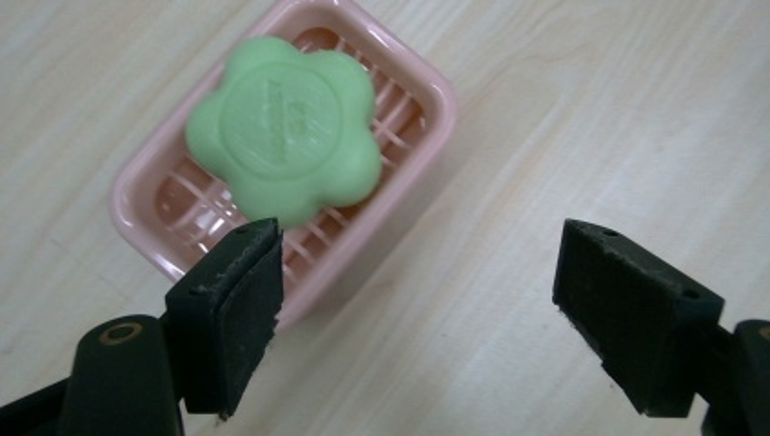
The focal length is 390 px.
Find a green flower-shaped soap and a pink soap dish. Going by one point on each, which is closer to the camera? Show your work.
Green flower-shaped soap: at (284, 128), depth ≈ 12.3 cm
Pink soap dish: at (387, 193), depth ≈ 14.3 cm
Compare the depths: 12.3 < 14.3
Closer: green flower-shaped soap
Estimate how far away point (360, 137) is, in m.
0.127
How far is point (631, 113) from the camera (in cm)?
18.3
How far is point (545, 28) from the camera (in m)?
0.185
